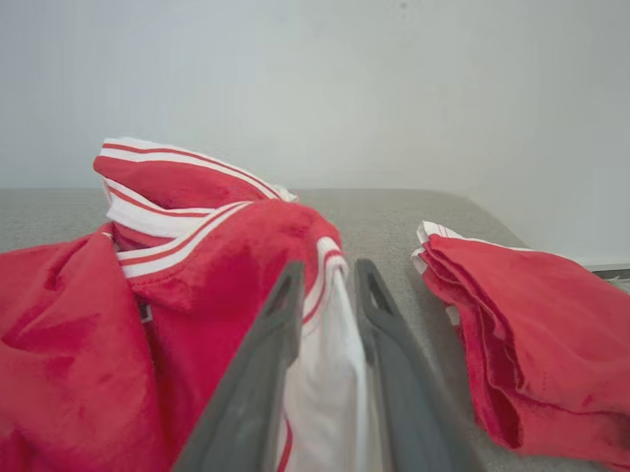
camera range gap the spot at (268, 39) over the spot at (575, 388) (centimetres) = 32.4
camera range gap the spot at (470, 195) over the garment at (52, 315) (centimetres) = 45.2
camera range gap the spot at (604, 135) over the spot at (164, 103) (centimetres) = 10.1
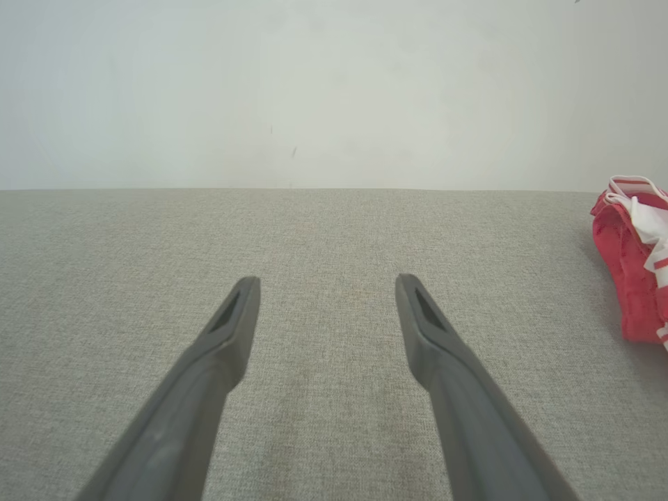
camera range gap the spot at (458, 81) over the spot at (463, 412) (centimetres) = 44.3
camera range gap the spot at (641, 113) over the spot at (636, 191) (centimetres) = 24.1
camera range gap the spot at (392, 129) over the spot at (410, 197) (centimetres) = 15.8
